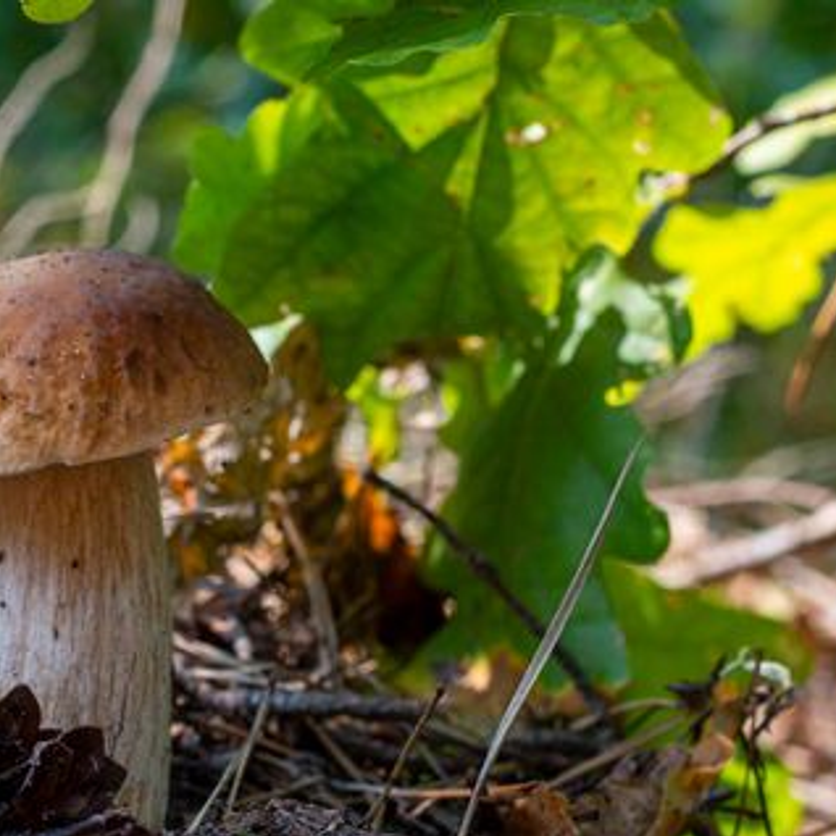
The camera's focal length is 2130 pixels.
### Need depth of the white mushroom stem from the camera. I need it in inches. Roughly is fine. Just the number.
17

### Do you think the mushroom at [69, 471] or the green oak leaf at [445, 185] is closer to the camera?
mushroom

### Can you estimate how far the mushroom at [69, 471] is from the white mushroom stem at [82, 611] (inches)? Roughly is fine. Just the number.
1

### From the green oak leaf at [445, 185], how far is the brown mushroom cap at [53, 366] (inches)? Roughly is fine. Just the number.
5

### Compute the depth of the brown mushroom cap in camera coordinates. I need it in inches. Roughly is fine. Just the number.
15

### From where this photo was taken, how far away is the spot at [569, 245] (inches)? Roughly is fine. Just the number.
19

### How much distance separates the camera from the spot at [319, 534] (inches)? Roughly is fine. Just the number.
21

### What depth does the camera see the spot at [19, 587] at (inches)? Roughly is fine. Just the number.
17

